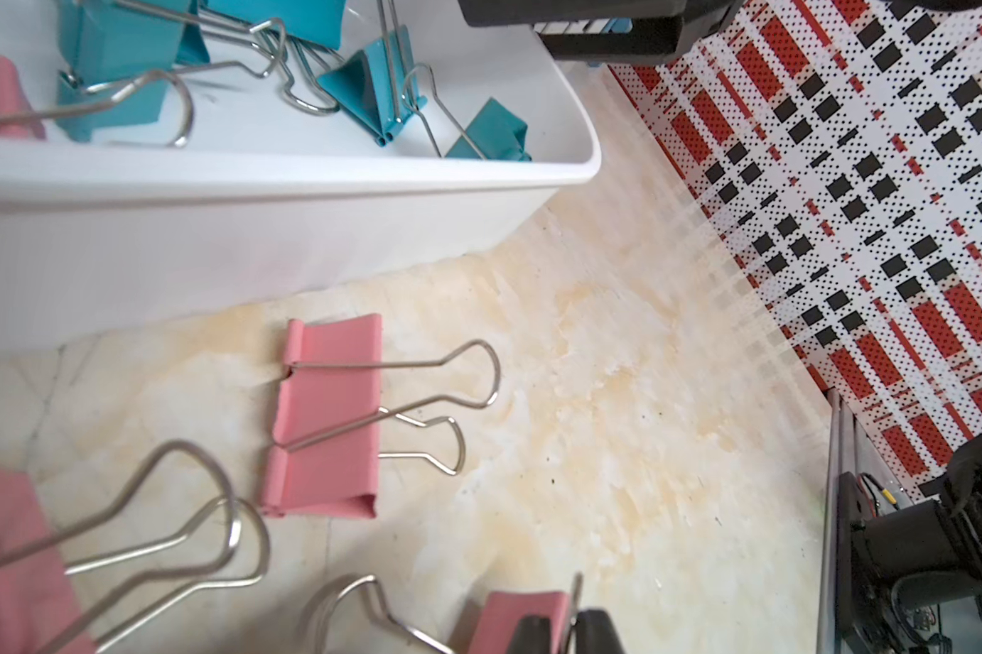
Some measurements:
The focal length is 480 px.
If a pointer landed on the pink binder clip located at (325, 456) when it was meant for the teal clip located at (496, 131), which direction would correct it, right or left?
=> right
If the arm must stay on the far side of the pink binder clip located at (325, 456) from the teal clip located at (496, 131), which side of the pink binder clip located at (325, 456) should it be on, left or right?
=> left
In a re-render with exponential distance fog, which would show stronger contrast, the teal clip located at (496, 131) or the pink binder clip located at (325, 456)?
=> the pink binder clip
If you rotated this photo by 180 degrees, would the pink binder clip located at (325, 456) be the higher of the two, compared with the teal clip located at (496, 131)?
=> yes
